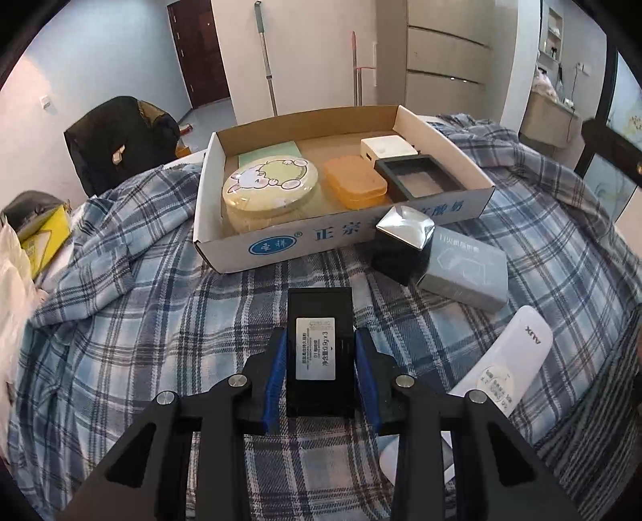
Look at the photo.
<question>How far is the grey carton located at column 466, row 273 from me, looking through this camera?
A. 8.2cm
B. 14.0cm
C. 4.9cm
D. 2.9cm</question>
<answer>B</answer>
<question>Taking depth into account, what's the distance between the plaid cloth located at column 141, row 341 and the round tin located at column 271, row 186?
A. 4.9cm
B. 14.9cm
C. 8.5cm</question>
<answer>B</answer>
<question>Estimate depth: the round tin located at column 271, row 186.
A. 29.6cm
B. 113.4cm
C. 15.1cm
D. 57.9cm</question>
<answer>C</answer>
